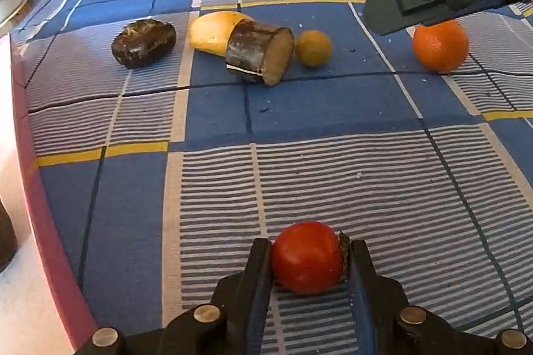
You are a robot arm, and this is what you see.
(1) Camera-to-dark brown fruit seen at (143,42) range (cm)? Just the number.
Solution: 19
(2) Camera-to-red tomato seen at (305,258) range (cm)? Just the number.
Solution: 11
(3) Camera-to-small tan fruit seen at (311,45) range (cm)? Just the number.
Solution: 20
